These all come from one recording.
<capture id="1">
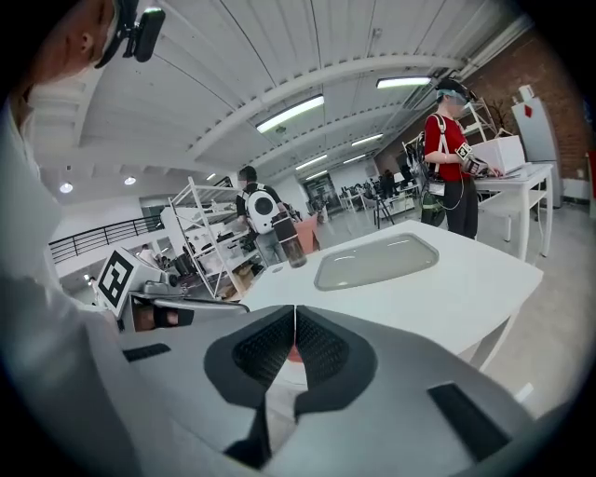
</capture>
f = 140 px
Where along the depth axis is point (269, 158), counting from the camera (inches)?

147.7 inches

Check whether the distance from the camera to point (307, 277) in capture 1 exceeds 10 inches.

Yes

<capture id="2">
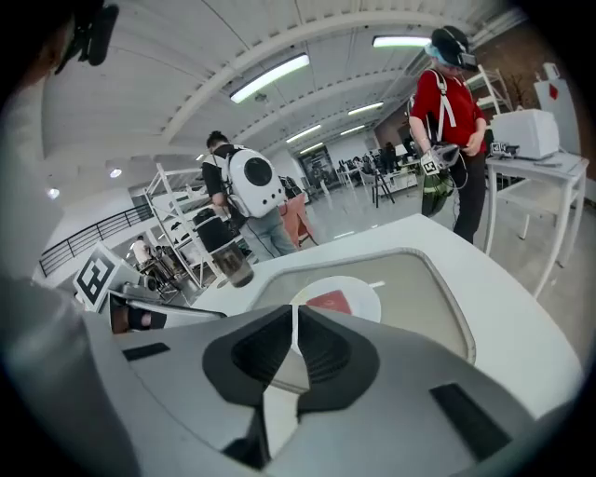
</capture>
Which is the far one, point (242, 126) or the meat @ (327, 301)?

Point (242, 126)

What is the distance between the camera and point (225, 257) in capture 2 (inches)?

15.0 inches

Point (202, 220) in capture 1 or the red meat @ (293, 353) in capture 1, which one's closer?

The red meat @ (293, 353) in capture 1

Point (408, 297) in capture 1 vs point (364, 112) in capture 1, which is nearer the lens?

Point (408, 297) in capture 1

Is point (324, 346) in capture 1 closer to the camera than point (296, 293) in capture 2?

Yes

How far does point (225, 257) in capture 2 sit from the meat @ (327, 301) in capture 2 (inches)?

12.3 inches

